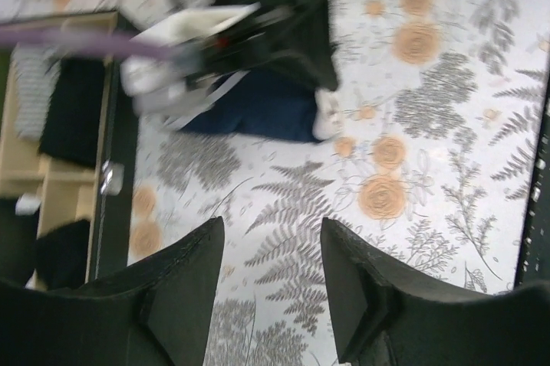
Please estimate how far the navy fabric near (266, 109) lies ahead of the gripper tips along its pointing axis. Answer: 17.4 cm
